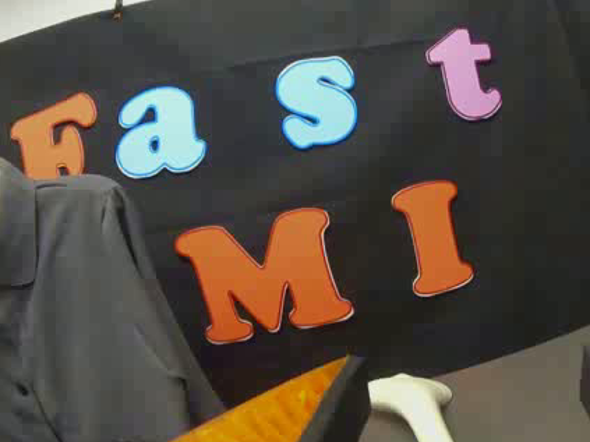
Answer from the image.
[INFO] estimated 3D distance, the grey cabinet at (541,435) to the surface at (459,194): 91 cm.
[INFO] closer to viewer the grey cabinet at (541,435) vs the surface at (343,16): The grey cabinet at (541,435).
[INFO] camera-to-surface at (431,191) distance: 119 cm.
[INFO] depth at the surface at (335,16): 120 cm.
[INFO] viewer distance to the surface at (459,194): 120 cm.
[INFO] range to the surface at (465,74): 122 cm.
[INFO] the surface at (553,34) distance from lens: 124 cm.
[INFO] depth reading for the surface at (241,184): 115 cm.
